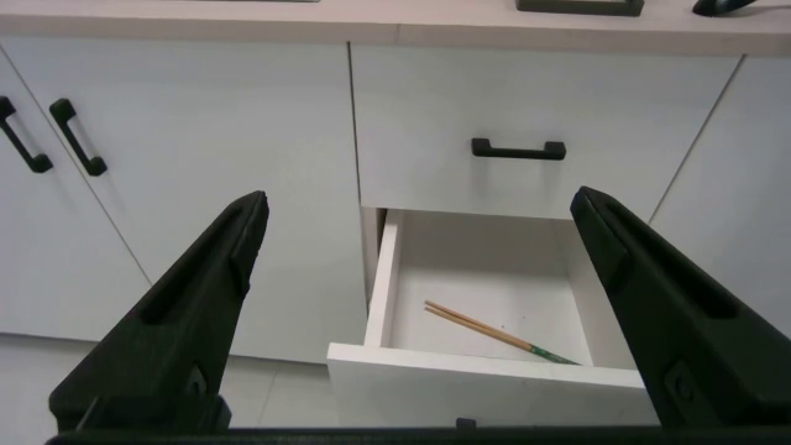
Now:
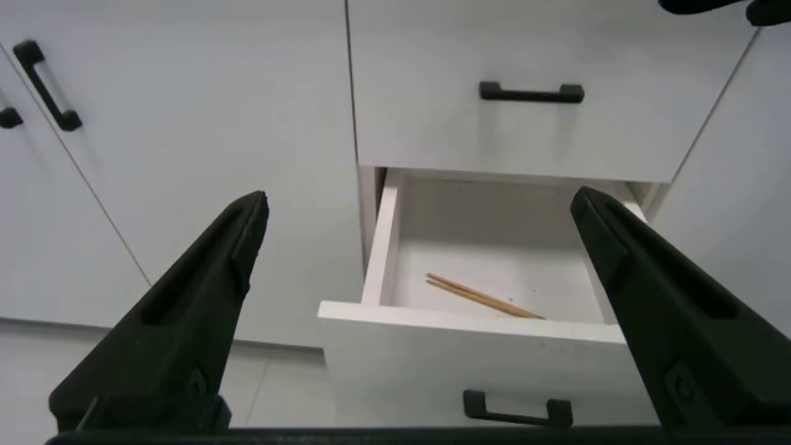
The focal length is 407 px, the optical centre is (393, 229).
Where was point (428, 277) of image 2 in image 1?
[426, 304]
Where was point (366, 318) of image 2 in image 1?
[369, 360]
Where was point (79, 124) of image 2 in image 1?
[105, 169]
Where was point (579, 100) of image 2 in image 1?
[561, 157]
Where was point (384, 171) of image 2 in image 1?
[385, 211]
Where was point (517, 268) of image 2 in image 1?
[509, 296]
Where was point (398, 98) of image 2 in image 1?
[398, 152]
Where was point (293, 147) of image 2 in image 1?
[301, 192]
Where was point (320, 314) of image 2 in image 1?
[329, 356]
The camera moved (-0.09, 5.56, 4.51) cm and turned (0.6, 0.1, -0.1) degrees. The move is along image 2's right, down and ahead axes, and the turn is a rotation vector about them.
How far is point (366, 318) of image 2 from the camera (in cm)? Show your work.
In image 1: (369, 360)
Lens distortion: small
Without the rotation = (369, 360) rotated by (-0.6, -0.1, 0.1) degrees = (368, 365)
Disparity in y = 365 - 318 = 47 px
Pixels from centre = 365 - 229 = 136 px
Depth = (focal length * move down - pixels from centre * move ahead) / disparity = (407 * 5.56 - 136 * 4.51) / 47 = (2262.92 - 613.36) / 47 = 1649.56 / 47 = 35.1 cm
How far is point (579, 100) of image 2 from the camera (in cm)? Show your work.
In image 1: (561, 157)
Lens distortion: small
Without the rotation = (561, 157) rotated by (-0.6, -0.1, 0.1) degrees = (560, 162)
Disparity in y = 162 - 100 = 62 px
Pixels from centre = 162 - 229 = -67 px
Depth = (focal length * move down - pixels from centre * move ahead) / disparity = (407 * 5.56 - (-67) * 4.51) / 62 = (2262.92 - (-302.17)) / 62 = 2565.09 / 62 = 41.4 cm
